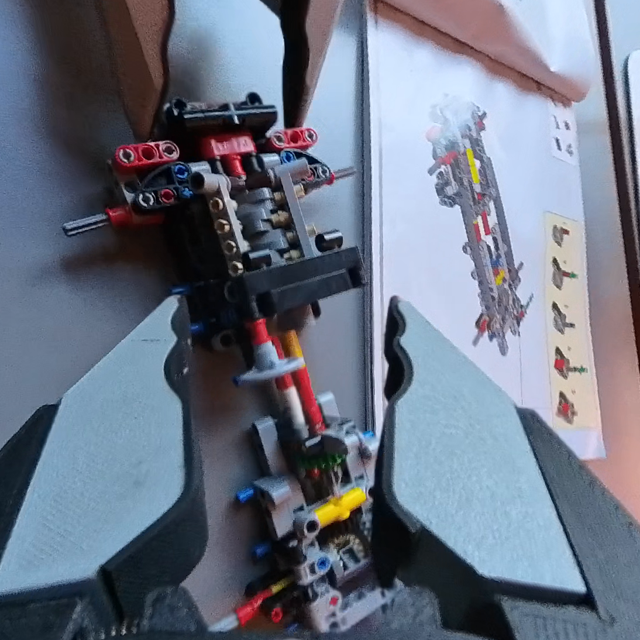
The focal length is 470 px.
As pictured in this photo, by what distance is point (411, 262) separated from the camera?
0.860ft

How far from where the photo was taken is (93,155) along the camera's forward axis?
0.601ft

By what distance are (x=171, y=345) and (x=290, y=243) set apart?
0.094 meters

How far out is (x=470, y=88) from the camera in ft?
1.010

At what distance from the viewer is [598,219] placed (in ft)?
1.247

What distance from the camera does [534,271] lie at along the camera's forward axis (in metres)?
0.321

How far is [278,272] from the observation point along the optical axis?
164 mm

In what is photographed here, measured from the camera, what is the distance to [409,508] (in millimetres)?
71

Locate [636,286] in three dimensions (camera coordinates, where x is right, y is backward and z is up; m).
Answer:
(0.252, -0.401, 0.025)

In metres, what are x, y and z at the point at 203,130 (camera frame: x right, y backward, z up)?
(-0.045, -0.179, 0.071)

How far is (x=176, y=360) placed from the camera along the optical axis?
10.3 cm

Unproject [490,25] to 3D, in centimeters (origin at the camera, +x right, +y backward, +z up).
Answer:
(9.9, -30.0, 17.4)

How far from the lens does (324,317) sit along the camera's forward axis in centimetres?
23.1
